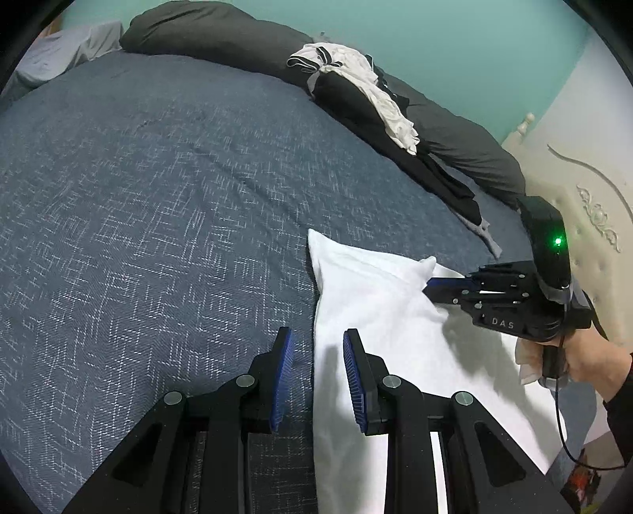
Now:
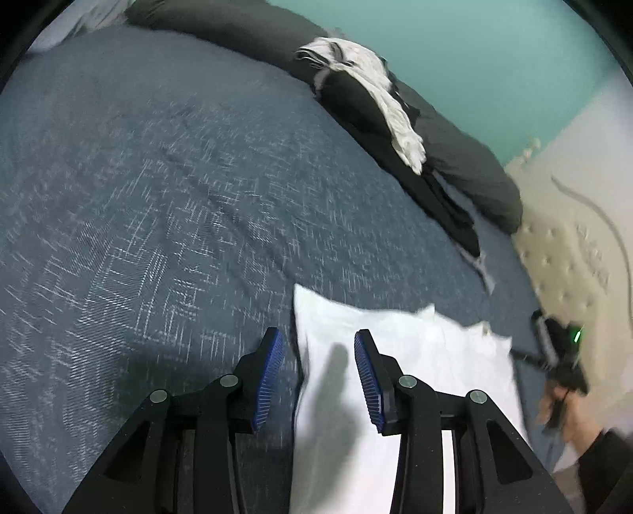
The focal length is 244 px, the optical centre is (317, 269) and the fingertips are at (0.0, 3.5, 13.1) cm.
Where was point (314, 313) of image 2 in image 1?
[324, 248]
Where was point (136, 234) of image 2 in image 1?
[179, 199]
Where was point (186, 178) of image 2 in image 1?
[212, 163]
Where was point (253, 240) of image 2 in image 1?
[271, 200]
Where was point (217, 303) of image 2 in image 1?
[246, 239]
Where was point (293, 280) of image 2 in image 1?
[306, 227]
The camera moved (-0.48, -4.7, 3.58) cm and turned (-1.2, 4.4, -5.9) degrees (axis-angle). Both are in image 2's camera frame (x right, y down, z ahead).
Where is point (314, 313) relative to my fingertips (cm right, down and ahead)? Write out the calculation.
In image 1: (324, 248)
Lens distortion: small
Without the rotation = (324, 248) rotated by (1.2, -4.4, 5.9) degrees = (308, 243)
Shift in y = 243 - 313 = -70 px
Pixels from centre = 243 - 269 = -26 px
Depth = (focal length * move down - pixels from centre * move ahead) / shift = (244 * (-4.7) - (-26) * 3.58) / (-70) = (-1146.8 - (-93.08)) / (-70) = -1053.72 / (-70) = 15.1 cm
Right of the camera = (x - centre x) * depth / focal length = (314 - 317) * 15.1 / 244 = -0.2 cm
Down from the camera = (y - centre y) * depth / focal length = (313 - 269) * 15.1 / 244 = 2.7 cm
From the fingertips = (right, down, depth) - fingertips = (-0.2, 2.7, 15.1) - (0.0, 3.5, 13.1) = (-0.2, -0.8, 2.0) cm
Is that point where the fingertips would close? no
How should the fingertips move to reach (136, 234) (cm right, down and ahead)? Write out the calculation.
In image 1: (179, 199)
Lens distortion: too large to triangulate
Depth: about 11.1 cm
Right of the camera: about -10.5 cm
Down from the camera: about -2.0 cm
From the fingertips = (right, down, depth) - fingertips = (-10.5, -2.0, 11.1) - (0.0, 3.5, 13.1) = (-10.5, -5.5, -2.0) cm
Is that point where the fingertips would close? no
